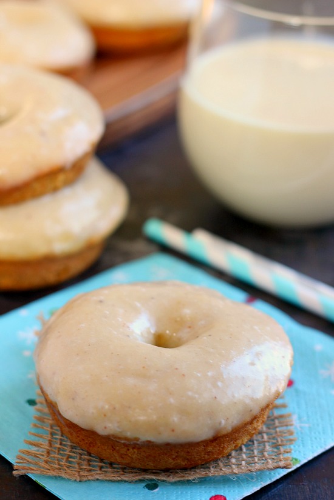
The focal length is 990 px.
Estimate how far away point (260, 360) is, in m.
0.318
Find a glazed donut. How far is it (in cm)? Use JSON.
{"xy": [160, 372], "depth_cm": 30.4}
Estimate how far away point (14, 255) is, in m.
0.400
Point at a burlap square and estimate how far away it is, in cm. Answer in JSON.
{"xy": [93, 467], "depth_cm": 31.1}
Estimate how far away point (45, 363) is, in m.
0.318
